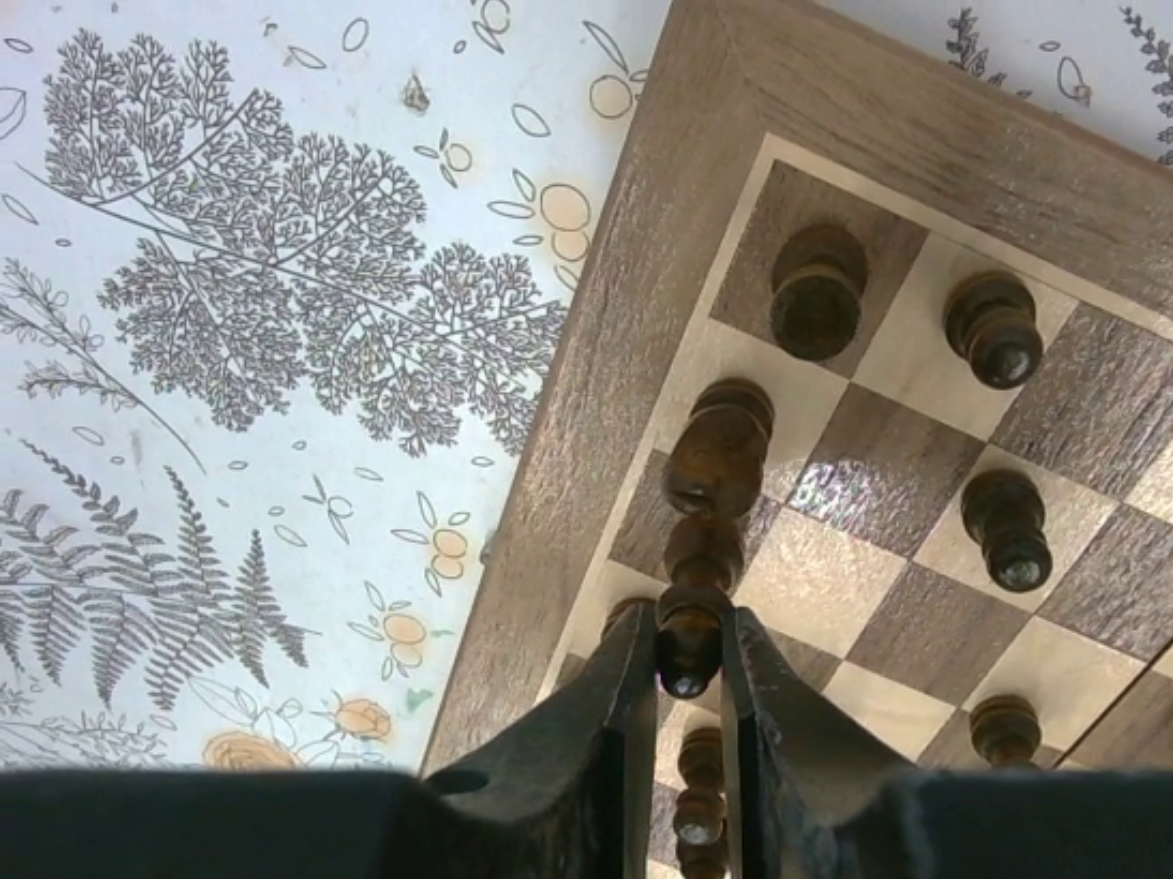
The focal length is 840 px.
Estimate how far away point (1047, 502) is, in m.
0.17
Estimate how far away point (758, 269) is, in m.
0.15
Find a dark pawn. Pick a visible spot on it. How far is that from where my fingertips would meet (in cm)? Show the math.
Where the fingertips would meet: pixel (684, 631), depth ≈ 14.9 cm
Dark pawn: pixel (1002, 507), depth ≈ 15.7 cm
Ahead = object depth - fingertip depth = 15.7 - 14.9 = 0.8 cm
Right of the fingertips ≈ 5.9 cm
Down from the fingertips ≈ -2.2 cm
Distance = √(ahead² + right² + down²) = √(0.8² + 5.9² + (-2.2)²) = 6.3 cm
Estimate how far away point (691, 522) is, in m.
0.17
